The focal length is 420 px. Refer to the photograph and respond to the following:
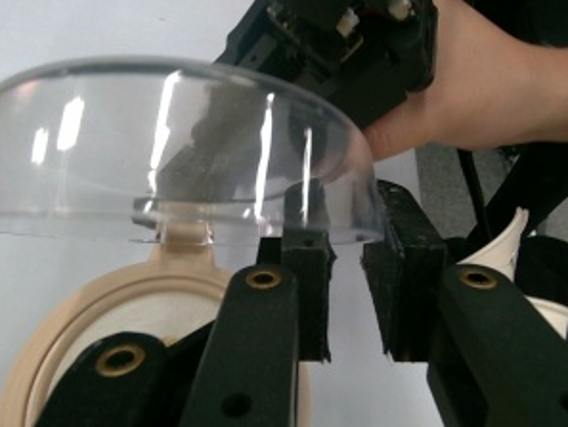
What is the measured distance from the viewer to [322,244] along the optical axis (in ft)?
0.266

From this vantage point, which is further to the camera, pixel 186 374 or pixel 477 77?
pixel 477 77

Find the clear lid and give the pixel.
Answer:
(155,152)

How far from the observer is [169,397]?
63mm

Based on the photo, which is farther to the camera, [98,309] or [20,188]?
[98,309]

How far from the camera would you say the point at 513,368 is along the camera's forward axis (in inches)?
2.08

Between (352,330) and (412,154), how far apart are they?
0.149m

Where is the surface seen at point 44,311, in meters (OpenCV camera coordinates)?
(-0.114, 0.046, 0.202)

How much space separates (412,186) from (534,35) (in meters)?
0.128

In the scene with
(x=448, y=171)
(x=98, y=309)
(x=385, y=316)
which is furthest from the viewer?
(x=448, y=171)

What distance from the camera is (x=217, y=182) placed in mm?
69

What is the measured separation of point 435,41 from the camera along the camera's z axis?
0.474ft

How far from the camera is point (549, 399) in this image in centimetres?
4.8

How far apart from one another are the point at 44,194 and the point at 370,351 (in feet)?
0.668

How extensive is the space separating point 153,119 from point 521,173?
1.214ft

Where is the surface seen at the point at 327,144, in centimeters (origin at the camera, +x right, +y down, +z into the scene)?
(0.9, -1.3, 8.0)

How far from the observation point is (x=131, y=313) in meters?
0.126

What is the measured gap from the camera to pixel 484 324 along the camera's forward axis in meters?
0.062
